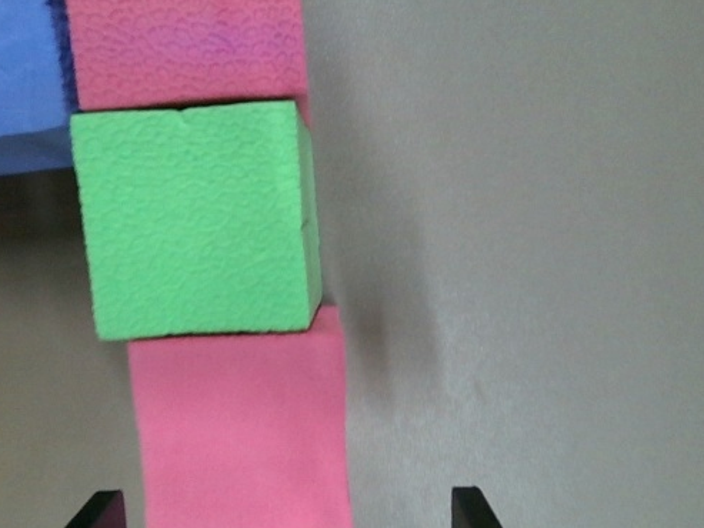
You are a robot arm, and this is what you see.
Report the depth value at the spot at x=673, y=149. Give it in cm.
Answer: 21.2 centimeters.
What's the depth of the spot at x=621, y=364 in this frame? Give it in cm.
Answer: 21.5 centimeters.
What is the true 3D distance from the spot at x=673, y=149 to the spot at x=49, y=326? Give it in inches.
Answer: 9.6 inches.
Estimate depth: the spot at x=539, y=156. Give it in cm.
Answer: 20.9 centimeters.
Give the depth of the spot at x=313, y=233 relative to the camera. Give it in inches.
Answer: 7.2 inches.
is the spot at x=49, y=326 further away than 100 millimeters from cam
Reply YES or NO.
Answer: YES.
